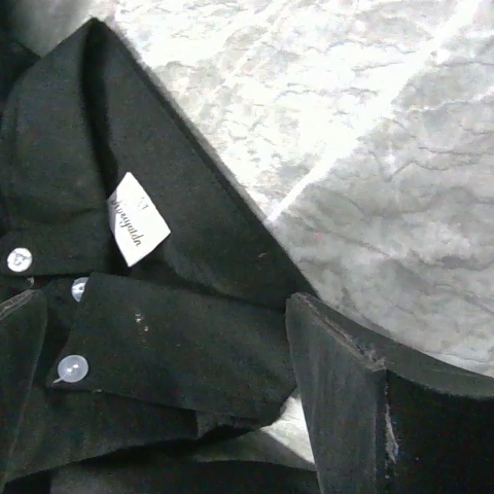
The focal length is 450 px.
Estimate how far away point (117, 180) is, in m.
0.19
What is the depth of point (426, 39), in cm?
11.9
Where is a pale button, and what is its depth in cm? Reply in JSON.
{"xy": [19, 259], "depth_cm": 20.7}
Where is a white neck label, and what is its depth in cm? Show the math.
Location: (140, 228)
Endpoints: (113, 193), (151, 251)
Size in pixels = √((151 − 113)² + (251 − 193)²) = 69 px
Real size ≈ 3.0 cm
Depth = focal length × real size ÷ size in pixels = 450 × 3.0 ÷ 69 = 19.6 cm
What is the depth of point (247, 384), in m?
0.16
